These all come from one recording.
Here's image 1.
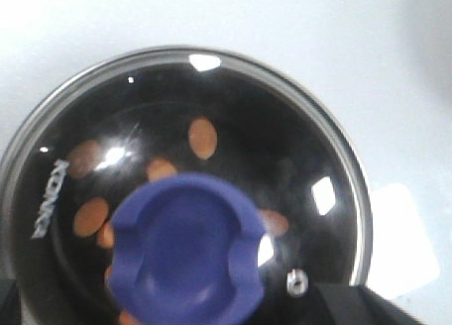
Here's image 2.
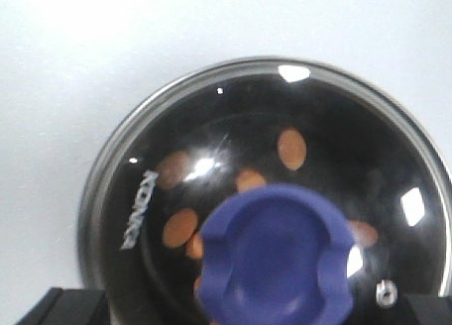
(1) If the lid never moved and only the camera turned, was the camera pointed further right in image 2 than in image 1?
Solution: no
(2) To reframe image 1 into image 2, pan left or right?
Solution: left
